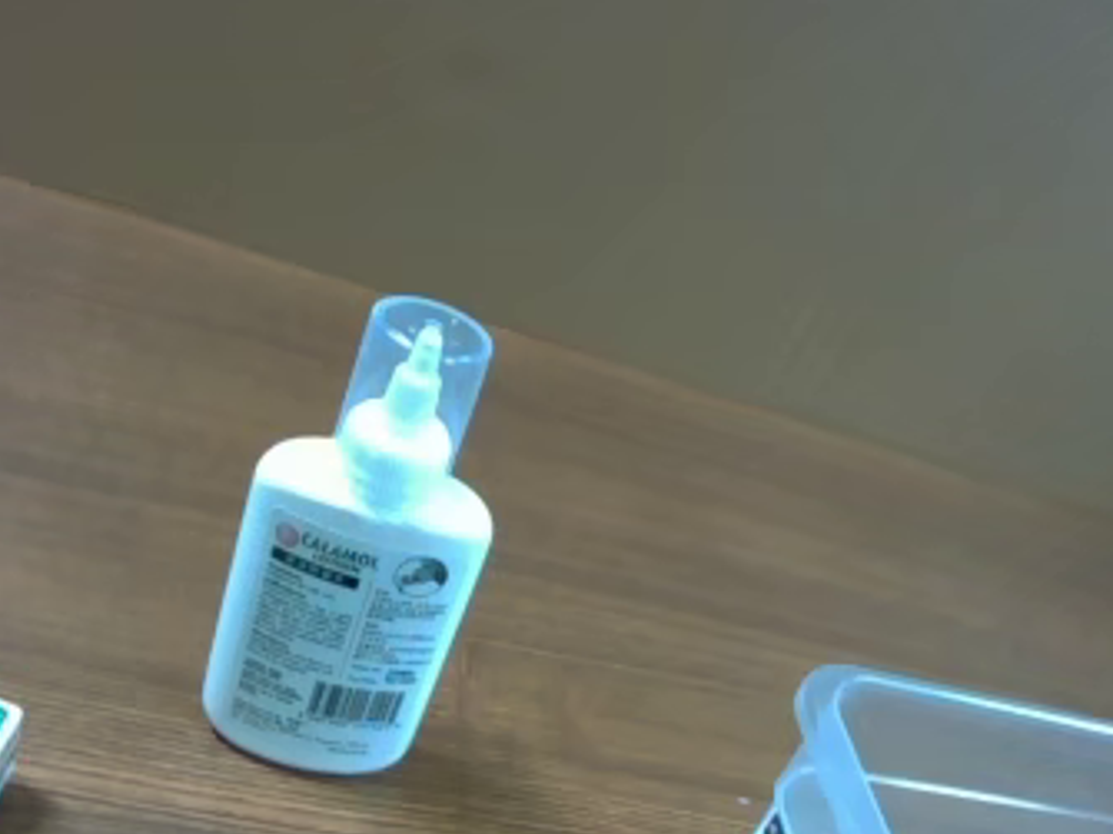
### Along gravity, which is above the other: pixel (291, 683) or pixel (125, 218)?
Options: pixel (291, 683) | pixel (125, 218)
pixel (291, 683)

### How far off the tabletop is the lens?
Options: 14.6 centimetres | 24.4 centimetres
24.4 centimetres

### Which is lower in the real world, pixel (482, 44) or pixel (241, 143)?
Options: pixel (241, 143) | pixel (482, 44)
pixel (241, 143)

